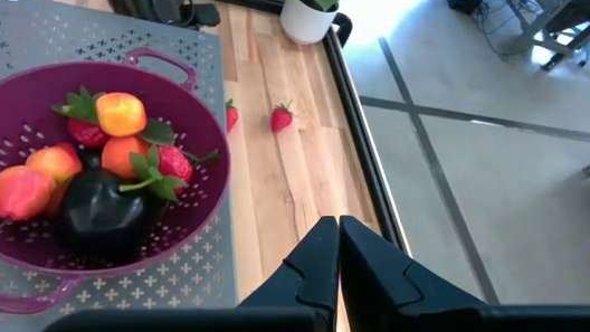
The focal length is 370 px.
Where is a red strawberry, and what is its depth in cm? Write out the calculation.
Position in the image: (87, 134)
Opposite edges: (67, 124), (104, 142)
Size in pixels = √((104 − 67)² + (142 − 124)²) = 41 px
Real size ≈ 2.7 cm
Depth = focal length × real size ÷ size in pixels = 370 × 2.7 ÷ 41 = 24.4 cm
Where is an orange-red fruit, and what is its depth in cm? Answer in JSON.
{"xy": [24, 186], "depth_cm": 20.6}
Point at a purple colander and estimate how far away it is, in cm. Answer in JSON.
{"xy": [8, 124], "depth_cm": 22.5}
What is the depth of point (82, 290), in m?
0.234
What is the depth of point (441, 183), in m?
2.013
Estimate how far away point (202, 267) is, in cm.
27.1
